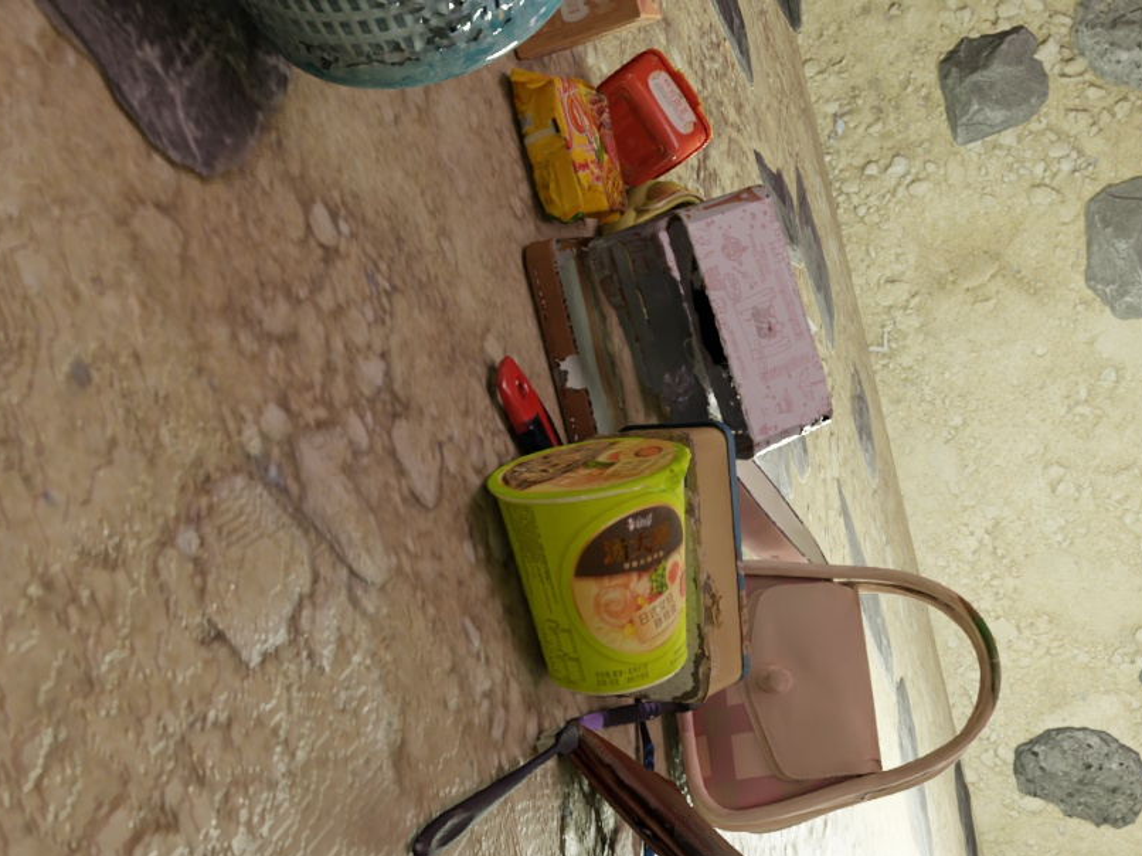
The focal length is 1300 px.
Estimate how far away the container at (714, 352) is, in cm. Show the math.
Opposite edges: (632, 350), (800, 301)
Physical size ≈ 14.2 cm
Apparent size = sqrt((800 - 632)^2 + (350 - 301)^2) = 175 px
Distance from the camera = focal length * physical size / apparent size = 1300 * 14.2 / 175 = 105.5 cm
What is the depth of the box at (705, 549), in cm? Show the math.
Opposite edges: (676, 424), (693, 707)
Physical size ≈ 17.6 cm
Apparent size = sqrt((693 - 676)^2 + (707 - 424)^2) = 284 px
Distance from the camera = focal length * physical size / apparent size = 1300 * 17.6 / 284 = 80.6 cm
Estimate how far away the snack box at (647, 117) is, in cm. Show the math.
Opposite edges: (626, 62), (673, 169)
Physical size ≈ 9.4 cm
Apparent size = sqrt((673 - 626)^2 + (169 - 62)^2) = 117 px
Distance from the camera = focal length * physical size / apparent size = 1300 * 9.4 / 117 = 104.4 cm
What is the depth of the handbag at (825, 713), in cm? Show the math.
Opposite edges: (678, 717), (991, 715)
Physical size ≈ 22.7 cm
Apparent size = sqrt((991 - 678)^2 + (717 - 715)^2) = 313 px
Distance from the camera = focal length * physical size / apparent size = 1300 * 22.7 / 313 = 94.3 cm
